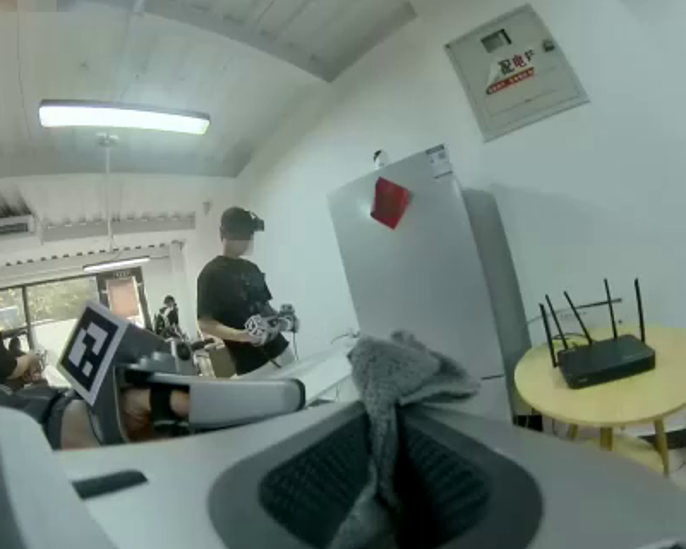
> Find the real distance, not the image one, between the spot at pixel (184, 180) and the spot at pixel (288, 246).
Around 6.2ft.
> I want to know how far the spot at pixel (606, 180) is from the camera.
Around 2.2ft.
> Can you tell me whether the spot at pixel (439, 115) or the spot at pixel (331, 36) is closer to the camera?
The spot at pixel (439, 115).
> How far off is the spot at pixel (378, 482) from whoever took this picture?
Around 0.3ft.
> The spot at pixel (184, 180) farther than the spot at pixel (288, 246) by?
Around 1.8ft.
